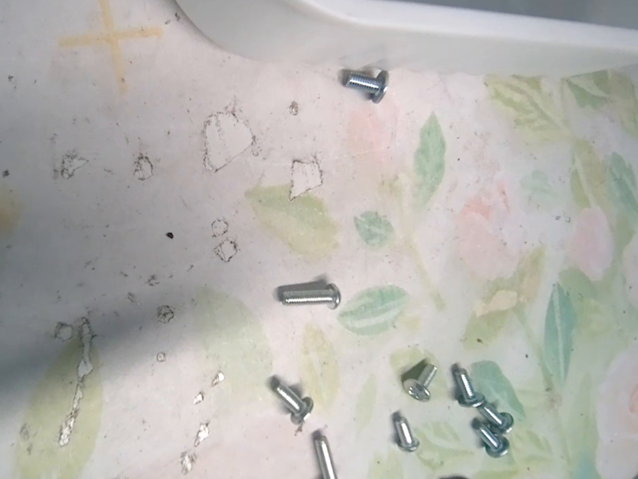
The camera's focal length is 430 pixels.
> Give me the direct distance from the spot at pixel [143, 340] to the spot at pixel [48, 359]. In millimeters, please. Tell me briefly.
About 31 mm.
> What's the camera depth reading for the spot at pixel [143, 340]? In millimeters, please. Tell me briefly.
Somewhere near 143 mm.
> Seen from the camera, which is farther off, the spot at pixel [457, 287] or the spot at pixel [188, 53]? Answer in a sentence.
The spot at pixel [457, 287] is farther.
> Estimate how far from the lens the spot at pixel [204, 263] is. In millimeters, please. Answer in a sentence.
It's roughly 153 mm from the lens.
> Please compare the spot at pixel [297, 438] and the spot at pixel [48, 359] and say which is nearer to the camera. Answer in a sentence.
The spot at pixel [48, 359] is closer.
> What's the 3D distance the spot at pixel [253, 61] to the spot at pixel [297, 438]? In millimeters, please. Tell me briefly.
141 mm or so.
